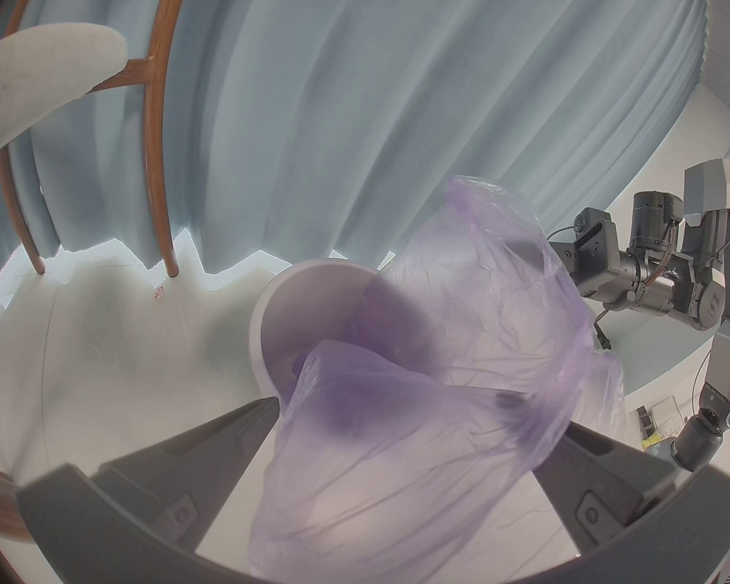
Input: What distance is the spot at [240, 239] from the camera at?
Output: 444 mm
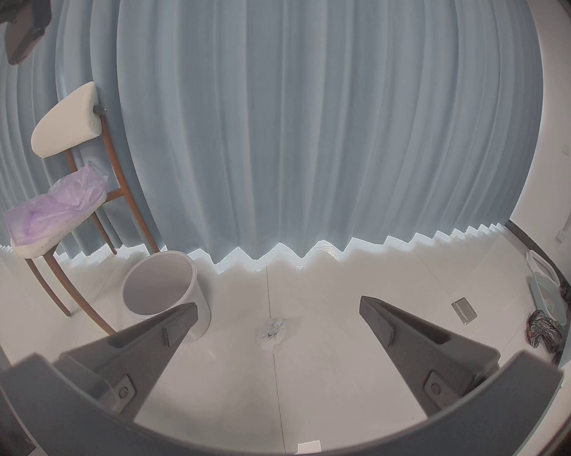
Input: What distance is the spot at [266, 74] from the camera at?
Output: 394 mm
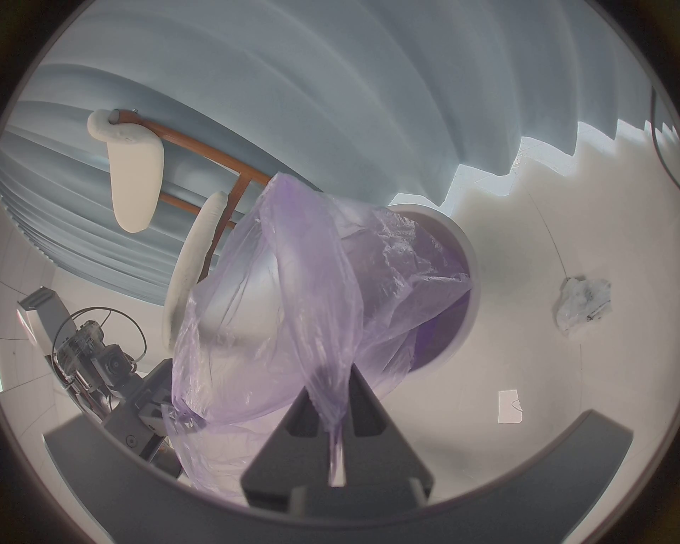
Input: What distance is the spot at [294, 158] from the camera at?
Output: 345 mm
